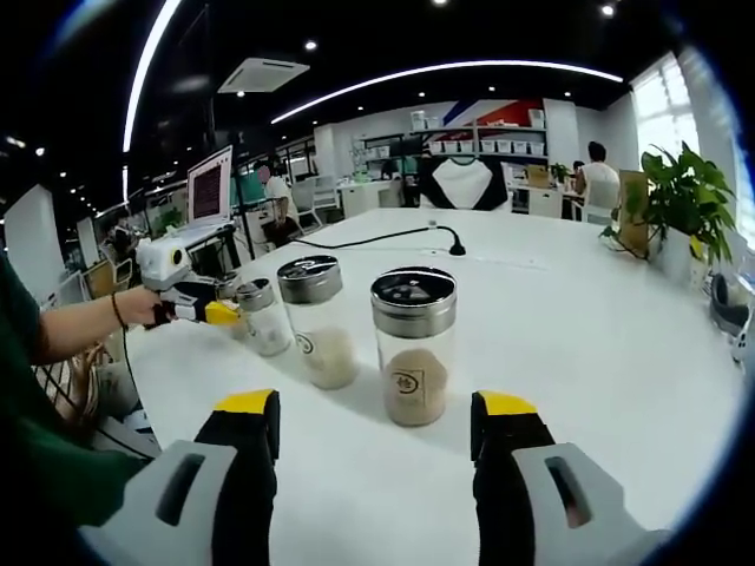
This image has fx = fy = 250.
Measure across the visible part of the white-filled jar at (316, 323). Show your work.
Actual size ≈ 4.5 cm
Endpoints: (292, 329), (343, 318)
Size in pixels = √((343 - 292)² + (329 - 318)²) = 52 px
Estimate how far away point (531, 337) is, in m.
0.25
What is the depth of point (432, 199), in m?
1.20
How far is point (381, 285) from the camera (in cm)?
15.2
